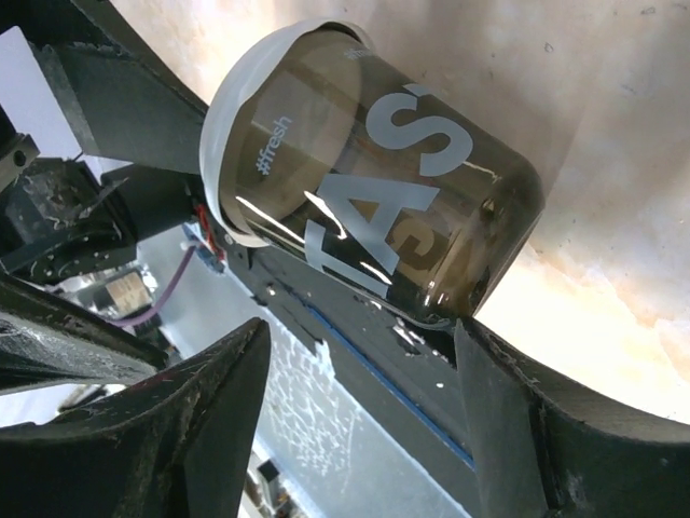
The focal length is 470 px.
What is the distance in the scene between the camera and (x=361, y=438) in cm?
38.8

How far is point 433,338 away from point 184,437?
193 millimetres

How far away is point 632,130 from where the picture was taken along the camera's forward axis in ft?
0.431

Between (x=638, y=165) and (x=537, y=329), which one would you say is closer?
(x=638, y=165)

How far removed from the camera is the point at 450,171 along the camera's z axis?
128mm

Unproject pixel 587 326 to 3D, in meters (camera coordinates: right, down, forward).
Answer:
(0.094, 0.026, 0.174)

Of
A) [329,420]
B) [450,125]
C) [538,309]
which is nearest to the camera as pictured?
[450,125]

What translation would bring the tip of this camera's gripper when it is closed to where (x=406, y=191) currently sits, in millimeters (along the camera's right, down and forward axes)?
(12, -40, -19)

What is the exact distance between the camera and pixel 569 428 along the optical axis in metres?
0.064

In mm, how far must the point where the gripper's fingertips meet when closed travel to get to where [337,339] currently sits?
194

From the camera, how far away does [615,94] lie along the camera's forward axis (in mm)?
131

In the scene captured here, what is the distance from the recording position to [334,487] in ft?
1.699

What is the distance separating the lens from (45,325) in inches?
4.45

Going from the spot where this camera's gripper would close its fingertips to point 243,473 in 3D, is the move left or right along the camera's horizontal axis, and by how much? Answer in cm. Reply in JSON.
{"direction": "left", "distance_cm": 3.1}

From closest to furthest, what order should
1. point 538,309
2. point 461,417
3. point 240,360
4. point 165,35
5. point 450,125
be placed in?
point 240,360 < point 450,125 < point 538,309 < point 461,417 < point 165,35

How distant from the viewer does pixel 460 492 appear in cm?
30.1

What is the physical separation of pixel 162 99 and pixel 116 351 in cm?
9.4

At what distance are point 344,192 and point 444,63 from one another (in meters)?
0.075

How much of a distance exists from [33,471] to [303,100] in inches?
4.55

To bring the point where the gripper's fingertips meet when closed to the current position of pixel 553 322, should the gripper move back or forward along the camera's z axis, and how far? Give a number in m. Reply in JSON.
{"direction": "forward", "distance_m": 0.038}

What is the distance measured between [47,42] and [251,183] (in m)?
0.088

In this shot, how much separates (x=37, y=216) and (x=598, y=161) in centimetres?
35.4

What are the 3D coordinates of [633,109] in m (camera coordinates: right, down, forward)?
(0.083, -0.043, 0.129)

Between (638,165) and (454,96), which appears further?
(454,96)

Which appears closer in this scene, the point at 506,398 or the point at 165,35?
the point at 506,398

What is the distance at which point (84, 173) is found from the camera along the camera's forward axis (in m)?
0.378

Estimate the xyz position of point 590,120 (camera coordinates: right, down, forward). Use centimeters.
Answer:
(7.6, -4.3, 14.0)
